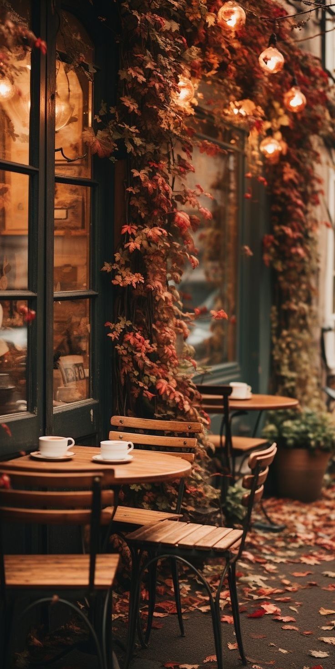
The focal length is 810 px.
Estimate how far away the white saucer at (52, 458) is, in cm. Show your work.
Edges: (29, 456), (73, 456)
Physical size ≈ 20.0 cm
Apparent size = 73 − 29 = 44 px
Distance = focal length × physical size / apparent size = 810 × 20.0 / 44 = 368.2 cm
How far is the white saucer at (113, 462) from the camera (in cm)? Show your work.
Edges: (91, 459), (132, 460)
Physical size ≈ 18.3 cm
Apparent size = √((132 − 91)² + (460 − 459)²) = 41 px
Distance = focal length × physical size / apparent size = 810 × 18.3 / 41 = 361.5 cm
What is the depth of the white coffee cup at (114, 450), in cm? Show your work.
Edges: (100, 448), (133, 448)
Physical size ≈ 15.0 cm
Apparent size = 133 − 100 = 33 px
Distance = focal length × physical size / apparent size = 810 × 15.0 / 33 = 368.2 cm
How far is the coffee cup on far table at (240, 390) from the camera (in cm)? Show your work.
Edges: (230, 393), (251, 393)
Physical size ≈ 16.8 cm
Apparent size = 251 − 230 = 21 px
Distance = focal length × physical size / apparent size = 810 × 16.8 / 21 = 648.0 cm
